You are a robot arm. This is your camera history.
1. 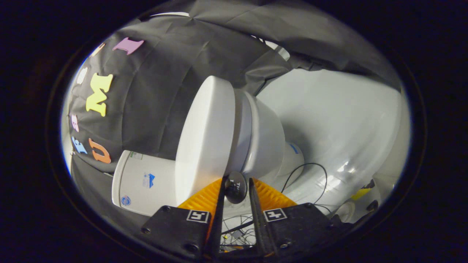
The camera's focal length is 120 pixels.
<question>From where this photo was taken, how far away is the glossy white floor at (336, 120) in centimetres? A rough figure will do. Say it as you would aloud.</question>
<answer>thirty-three centimetres</answer>
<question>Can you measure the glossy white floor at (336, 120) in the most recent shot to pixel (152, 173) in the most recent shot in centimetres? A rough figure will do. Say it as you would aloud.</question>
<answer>eighty-two centimetres</answer>
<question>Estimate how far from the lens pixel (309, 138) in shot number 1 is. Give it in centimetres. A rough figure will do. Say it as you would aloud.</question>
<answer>forty-two centimetres</answer>
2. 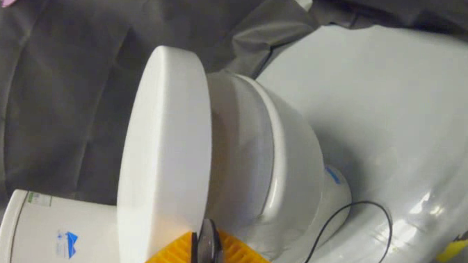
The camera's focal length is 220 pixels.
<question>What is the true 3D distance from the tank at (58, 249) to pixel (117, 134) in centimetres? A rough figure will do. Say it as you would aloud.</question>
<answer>seventy-five centimetres</answer>
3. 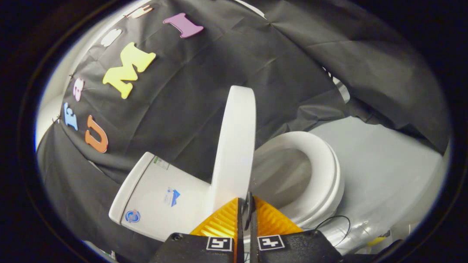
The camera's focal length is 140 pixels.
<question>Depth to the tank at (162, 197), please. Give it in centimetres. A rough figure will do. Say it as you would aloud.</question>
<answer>thirty-eight centimetres</answer>
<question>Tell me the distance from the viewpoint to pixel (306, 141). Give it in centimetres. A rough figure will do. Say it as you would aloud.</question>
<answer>thirty-six centimetres</answer>
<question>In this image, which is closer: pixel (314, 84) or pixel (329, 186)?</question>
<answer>pixel (329, 186)</answer>
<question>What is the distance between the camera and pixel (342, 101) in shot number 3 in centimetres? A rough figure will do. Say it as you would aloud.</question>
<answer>seventy-nine centimetres</answer>
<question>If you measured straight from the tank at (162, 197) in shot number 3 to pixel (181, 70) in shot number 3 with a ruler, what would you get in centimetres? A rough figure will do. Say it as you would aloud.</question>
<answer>eighty-seven centimetres</answer>
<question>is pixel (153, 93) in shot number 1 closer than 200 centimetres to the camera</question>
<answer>yes</answer>
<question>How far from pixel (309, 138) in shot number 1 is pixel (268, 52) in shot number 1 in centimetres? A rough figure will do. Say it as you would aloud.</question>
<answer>eighty centimetres</answer>
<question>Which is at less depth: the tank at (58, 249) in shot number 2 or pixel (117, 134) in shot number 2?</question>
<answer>the tank at (58, 249) in shot number 2</answer>
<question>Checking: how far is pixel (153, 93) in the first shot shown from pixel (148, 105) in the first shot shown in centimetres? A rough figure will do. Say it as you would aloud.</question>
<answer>twelve centimetres</answer>
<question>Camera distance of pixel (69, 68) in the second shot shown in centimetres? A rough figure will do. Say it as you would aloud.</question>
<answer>seventy-two centimetres</answer>
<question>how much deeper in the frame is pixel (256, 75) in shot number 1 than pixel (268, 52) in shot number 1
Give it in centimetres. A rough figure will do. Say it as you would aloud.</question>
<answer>nineteen centimetres</answer>
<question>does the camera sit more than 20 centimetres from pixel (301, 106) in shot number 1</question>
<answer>yes</answer>
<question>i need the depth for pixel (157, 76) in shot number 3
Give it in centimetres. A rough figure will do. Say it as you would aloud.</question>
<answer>seventy-nine centimetres</answer>
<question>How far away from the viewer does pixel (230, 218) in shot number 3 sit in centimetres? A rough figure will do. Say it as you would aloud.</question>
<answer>nine centimetres</answer>
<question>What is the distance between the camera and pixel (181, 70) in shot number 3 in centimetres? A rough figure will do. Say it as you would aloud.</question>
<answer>eighty-three centimetres</answer>
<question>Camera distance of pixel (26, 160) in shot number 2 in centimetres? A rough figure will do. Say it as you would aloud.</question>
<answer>seventy-one centimetres</answer>
